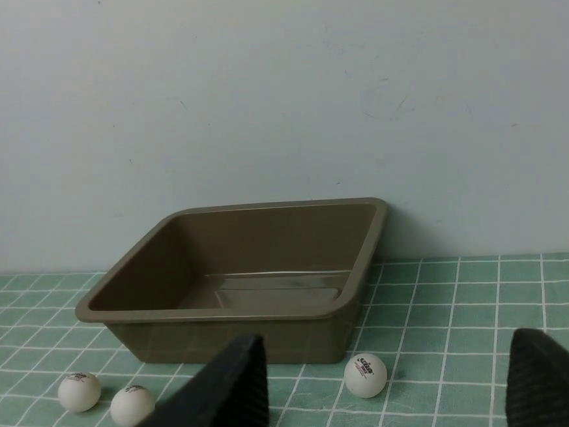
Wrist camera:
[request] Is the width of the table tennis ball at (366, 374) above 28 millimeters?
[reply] yep
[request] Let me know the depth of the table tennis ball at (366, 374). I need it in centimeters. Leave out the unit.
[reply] 53.3
